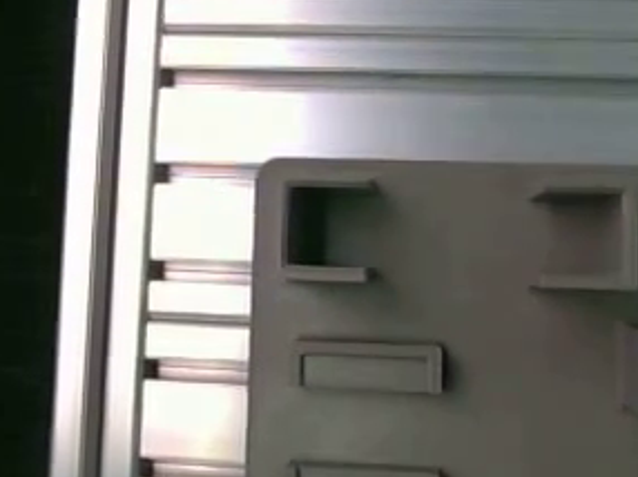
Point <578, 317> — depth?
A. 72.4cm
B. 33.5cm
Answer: B. 33.5cm
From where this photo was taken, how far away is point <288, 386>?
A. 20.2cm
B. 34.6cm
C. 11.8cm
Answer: B. 34.6cm
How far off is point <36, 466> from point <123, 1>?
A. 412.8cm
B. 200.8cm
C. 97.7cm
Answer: C. 97.7cm
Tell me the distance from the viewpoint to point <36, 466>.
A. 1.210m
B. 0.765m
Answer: A. 1.210m
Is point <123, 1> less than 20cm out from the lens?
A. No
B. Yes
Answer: A. No
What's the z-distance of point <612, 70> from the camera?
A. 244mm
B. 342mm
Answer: B. 342mm
